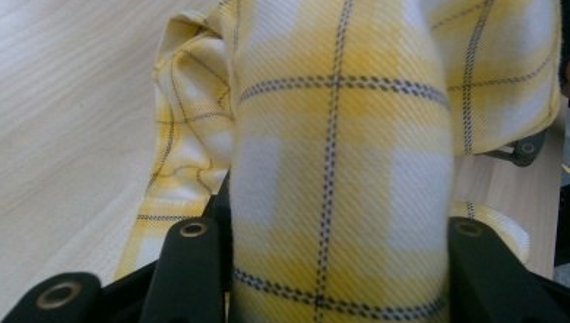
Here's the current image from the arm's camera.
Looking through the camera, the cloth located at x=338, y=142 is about 0.059 m away.
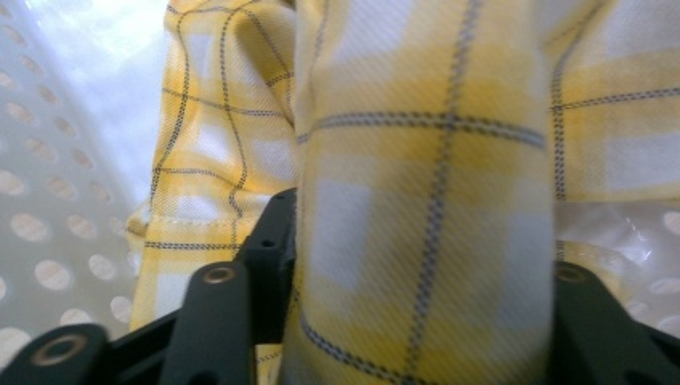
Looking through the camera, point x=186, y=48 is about 0.113 m away.
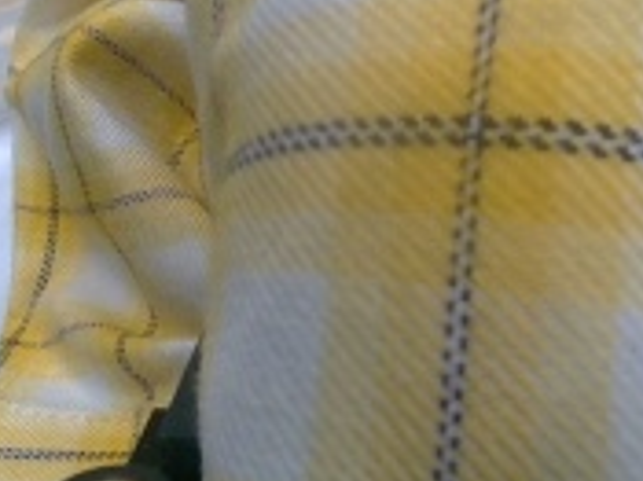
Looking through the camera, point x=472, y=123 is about 0.061 m away.
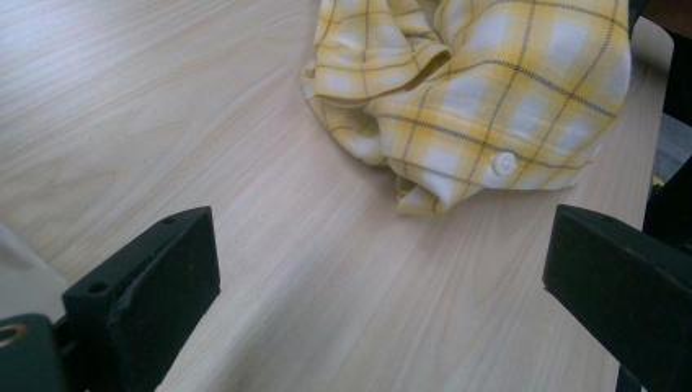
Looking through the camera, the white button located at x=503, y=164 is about 0.148 m away.
